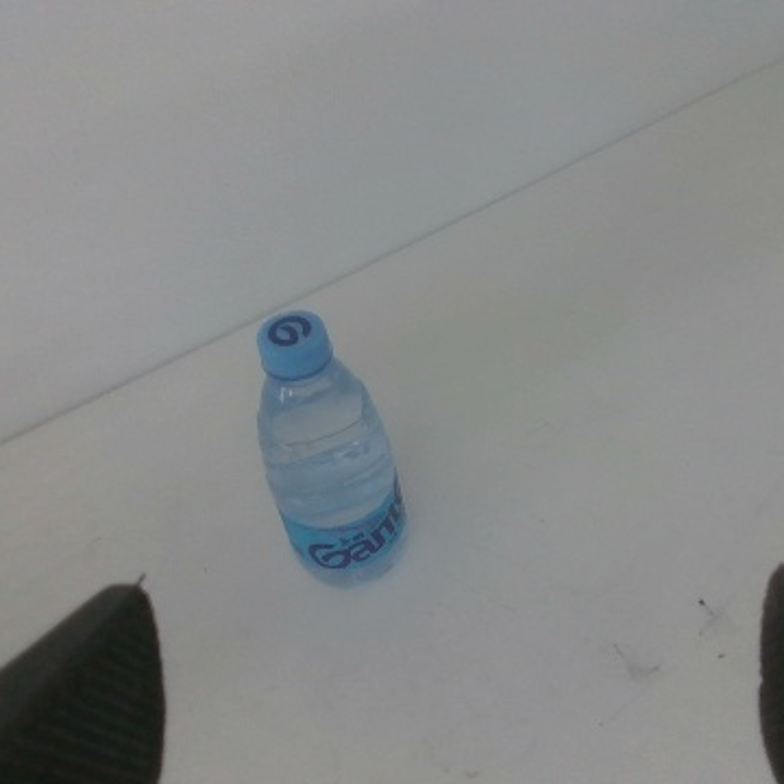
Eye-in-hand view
need width of the bottle near (327, 449)
(in cm) Return JSON. Answer: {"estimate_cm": 5.8}
Estimate depth: the bottle near (327, 449). (in cm) Return JSON. Answer: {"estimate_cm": 45.7}
